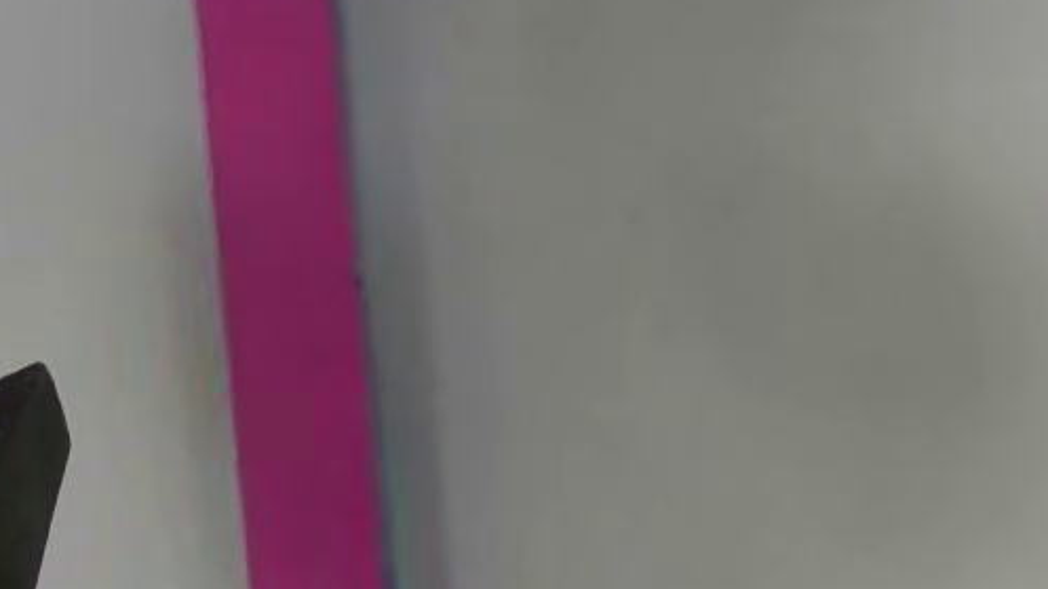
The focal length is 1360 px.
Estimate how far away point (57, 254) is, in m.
0.219
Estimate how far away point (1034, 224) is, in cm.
20.6
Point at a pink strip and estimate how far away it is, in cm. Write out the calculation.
Location: (268, 20)
Edges: (227, 331), (363, 318)
Apparent size = √((363 - 227)² + (331 - 318)²) = 137 px
Physical size ≈ 2.0 cm
Distance = focal length × physical size / apparent size = 1360 × 2.0 / 137 = 19.9 cm
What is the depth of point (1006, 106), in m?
0.206
